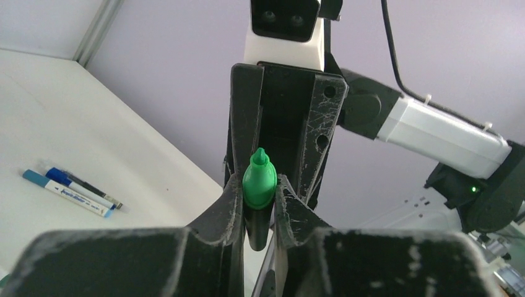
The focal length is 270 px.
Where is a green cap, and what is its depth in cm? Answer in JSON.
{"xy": [259, 179], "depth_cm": 10.8}
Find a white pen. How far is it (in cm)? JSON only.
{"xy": [49, 185], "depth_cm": 36.7}
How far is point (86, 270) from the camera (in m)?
0.031
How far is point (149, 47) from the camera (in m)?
0.728
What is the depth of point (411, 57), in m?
0.620
